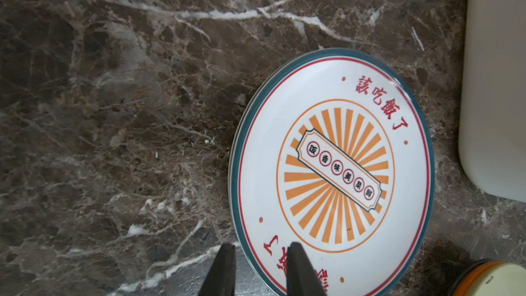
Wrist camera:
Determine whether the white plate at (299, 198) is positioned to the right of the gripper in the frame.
yes
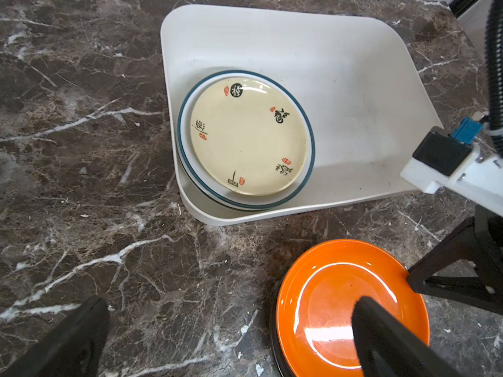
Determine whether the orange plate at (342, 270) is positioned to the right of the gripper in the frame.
yes
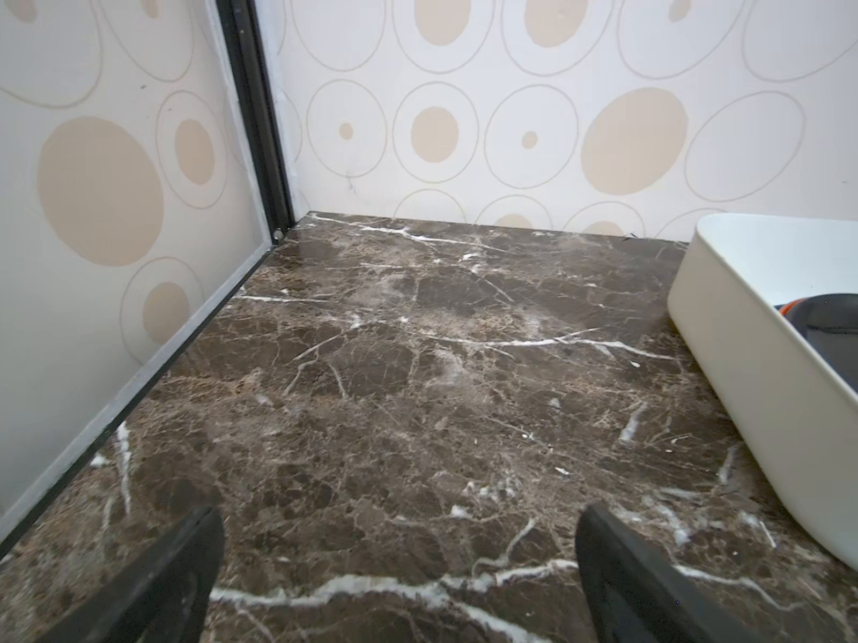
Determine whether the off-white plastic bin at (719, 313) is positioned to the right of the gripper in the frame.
yes
